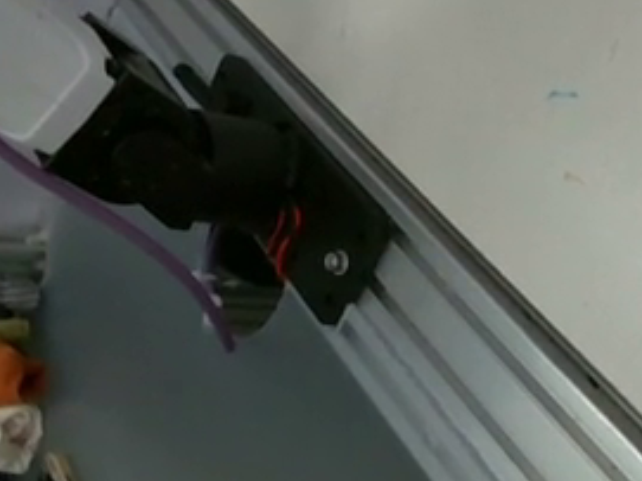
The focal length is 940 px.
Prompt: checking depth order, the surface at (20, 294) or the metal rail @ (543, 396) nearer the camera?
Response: the metal rail @ (543, 396)

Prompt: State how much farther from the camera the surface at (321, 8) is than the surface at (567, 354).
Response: 9.8 cm

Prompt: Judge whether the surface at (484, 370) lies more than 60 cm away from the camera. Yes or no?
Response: no

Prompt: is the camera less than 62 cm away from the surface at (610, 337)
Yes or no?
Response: yes

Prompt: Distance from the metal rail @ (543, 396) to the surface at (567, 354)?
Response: 2.0 cm

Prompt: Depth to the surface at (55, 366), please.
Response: 69.1 cm

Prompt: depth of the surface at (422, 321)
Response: 42.7 cm

